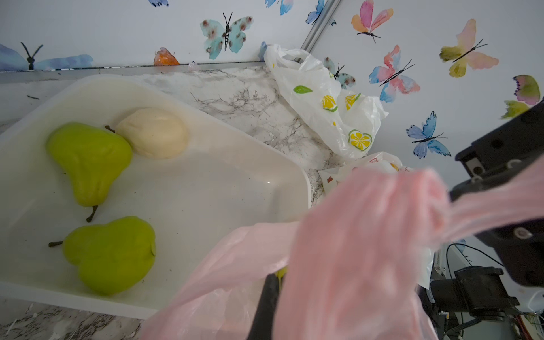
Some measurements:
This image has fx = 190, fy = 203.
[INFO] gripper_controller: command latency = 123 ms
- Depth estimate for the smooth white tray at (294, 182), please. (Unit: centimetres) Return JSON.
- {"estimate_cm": 36.8}
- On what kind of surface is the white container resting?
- It is resting on a white surface with a grey marble pattern.
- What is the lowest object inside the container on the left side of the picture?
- A green pear
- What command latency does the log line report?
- The log line reports a command latency of 123 ms.
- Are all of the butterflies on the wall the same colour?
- No, the butterflies are of several different colours.
